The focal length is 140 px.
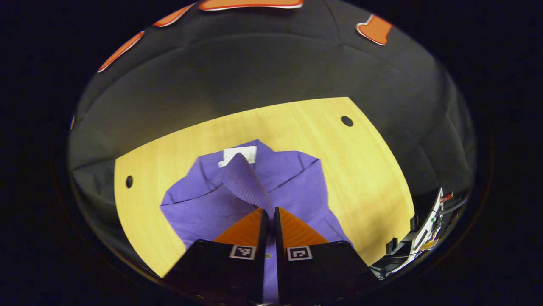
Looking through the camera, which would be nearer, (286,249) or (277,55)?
(286,249)

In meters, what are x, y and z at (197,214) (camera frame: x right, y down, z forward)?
(-0.193, 0.171, 0.284)

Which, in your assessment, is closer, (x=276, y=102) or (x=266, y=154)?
(x=266, y=154)

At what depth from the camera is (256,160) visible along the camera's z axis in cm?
36.4

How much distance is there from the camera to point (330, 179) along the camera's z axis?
35.2 centimetres

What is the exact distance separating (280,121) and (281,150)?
0.400ft

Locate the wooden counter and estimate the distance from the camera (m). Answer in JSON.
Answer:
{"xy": [360, 178], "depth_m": 0.360}

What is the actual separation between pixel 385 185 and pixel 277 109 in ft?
1.68

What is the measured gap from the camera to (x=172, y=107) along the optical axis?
11.12 inches

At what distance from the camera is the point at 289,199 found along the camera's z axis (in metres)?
0.31

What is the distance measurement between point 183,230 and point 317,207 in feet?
1.19

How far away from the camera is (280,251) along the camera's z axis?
67 mm

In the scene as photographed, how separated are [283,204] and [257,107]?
0.36m

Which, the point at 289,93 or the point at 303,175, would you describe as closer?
the point at 303,175

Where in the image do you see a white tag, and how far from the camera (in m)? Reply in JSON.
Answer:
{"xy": [247, 152], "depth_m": 0.374}

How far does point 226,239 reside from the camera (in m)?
0.08

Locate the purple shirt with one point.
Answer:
(237, 200)

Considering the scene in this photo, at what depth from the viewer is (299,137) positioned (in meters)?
0.41

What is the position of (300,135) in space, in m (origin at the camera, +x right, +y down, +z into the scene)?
(0.092, -0.075, 0.417)

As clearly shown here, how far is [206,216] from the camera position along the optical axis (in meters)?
0.28
